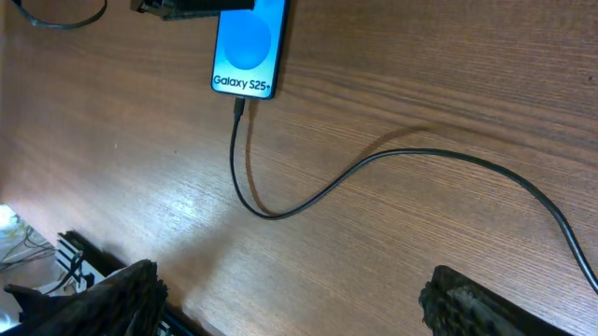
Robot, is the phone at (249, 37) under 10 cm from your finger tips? No.
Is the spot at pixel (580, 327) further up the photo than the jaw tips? No.
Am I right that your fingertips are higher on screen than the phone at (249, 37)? No.
